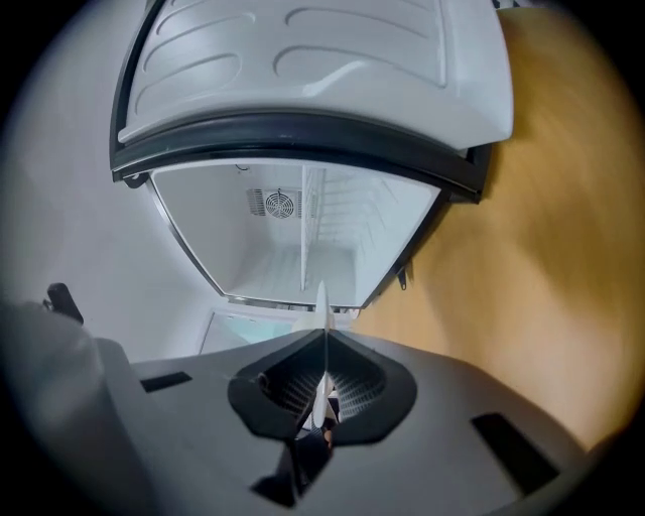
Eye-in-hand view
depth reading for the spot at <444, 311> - 19.1 centimeters
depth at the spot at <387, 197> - 30.3 centimeters
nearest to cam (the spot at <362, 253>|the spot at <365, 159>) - the spot at <365, 159>
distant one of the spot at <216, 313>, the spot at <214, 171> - the spot at <216, 313>
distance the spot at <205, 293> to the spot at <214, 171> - 238.9 centimeters
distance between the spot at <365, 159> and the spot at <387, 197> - 23.6 centimeters
